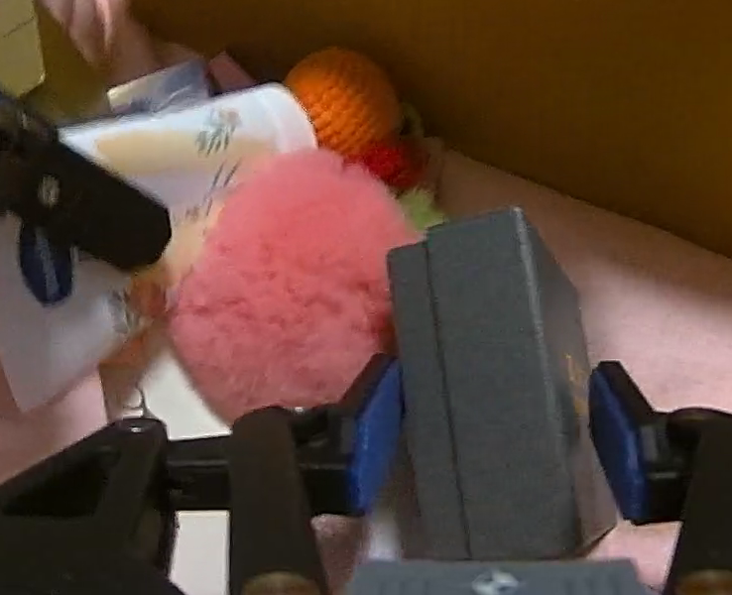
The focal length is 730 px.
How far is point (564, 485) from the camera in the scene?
11.7cm

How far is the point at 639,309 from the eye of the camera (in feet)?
0.66

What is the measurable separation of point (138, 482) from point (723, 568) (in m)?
0.06

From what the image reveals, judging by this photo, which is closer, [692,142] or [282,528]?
[282,528]

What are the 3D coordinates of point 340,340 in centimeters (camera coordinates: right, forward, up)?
(-0.6, 17.0, -1.0)

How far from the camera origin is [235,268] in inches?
6.79

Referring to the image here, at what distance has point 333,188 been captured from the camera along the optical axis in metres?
0.18

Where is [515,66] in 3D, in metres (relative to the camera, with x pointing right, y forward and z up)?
(0.041, 0.198, 0.065)

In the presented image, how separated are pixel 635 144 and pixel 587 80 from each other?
0.078 ft

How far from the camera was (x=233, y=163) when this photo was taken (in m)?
0.18

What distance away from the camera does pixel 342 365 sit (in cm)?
17.0

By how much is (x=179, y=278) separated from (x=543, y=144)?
0.12m

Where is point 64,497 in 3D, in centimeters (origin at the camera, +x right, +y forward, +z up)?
(-3.7, 8.2, -2.5)

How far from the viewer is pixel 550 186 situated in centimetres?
23.0

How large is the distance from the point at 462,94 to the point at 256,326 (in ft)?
0.33

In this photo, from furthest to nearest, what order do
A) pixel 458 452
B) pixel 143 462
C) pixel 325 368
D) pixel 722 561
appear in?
pixel 325 368, pixel 458 452, pixel 143 462, pixel 722 561

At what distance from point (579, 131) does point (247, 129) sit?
9.4 centimetres

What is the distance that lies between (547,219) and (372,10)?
8.4 centimetres

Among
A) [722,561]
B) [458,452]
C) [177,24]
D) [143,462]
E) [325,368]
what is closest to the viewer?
[722,561]

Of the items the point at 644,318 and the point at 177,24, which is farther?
the point at 177,24

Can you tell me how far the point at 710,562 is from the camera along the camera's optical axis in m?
0.06

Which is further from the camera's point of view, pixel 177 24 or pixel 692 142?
pixel 177 24

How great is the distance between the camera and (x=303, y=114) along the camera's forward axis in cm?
20.2
